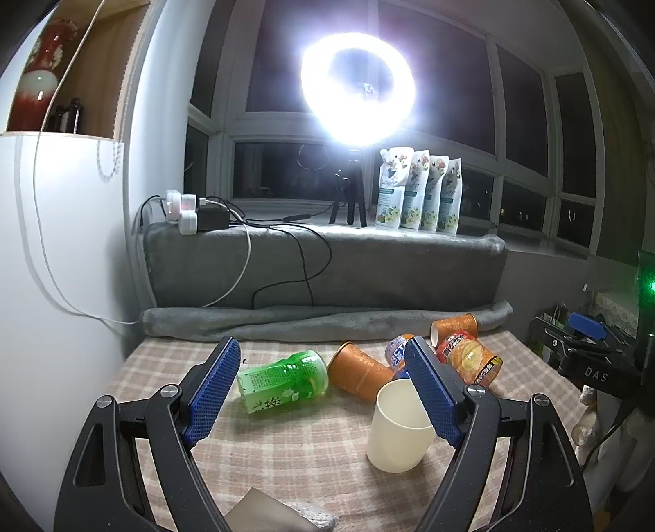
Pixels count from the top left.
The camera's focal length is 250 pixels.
Along the viewing direction, how far away is point (381, 318) (cm)? A rough figure will do. Just the number.

48

Distance of point (181, 349) from the lens (cm)? A rough figure will do. Just the number.

39

I'm checking: the orange cup @ (358, 370) further than 24 centimetres from the camera? (Y/N)

Y.

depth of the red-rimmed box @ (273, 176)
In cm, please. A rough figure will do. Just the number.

Not in view.

Depth of the cream cup from the viewer (cm)? A rough figure will do. Just the number.

19

